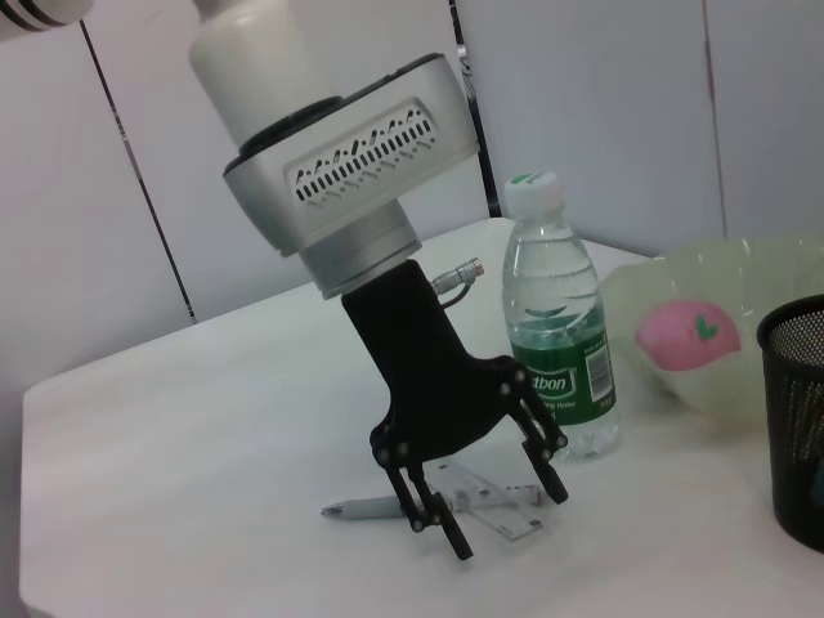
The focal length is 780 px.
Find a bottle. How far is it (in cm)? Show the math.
Pixel: (556, 328)
Edges: (530, 174), (578, 460)
Apparent span = √((578 - 530)² + (460 - 174)²) = 290 px
Physical span ≈ 18.2 cm
Depth = focal length · physical span / apparent span = 780 · 18.2 / 290 = 49.0 cm
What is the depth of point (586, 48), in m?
0.764
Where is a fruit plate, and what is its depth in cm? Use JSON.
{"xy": [773, 276], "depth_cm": 60.2}
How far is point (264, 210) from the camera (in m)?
0.327
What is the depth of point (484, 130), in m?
1.013
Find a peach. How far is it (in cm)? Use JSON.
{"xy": [689, 337], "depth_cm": 50.8}
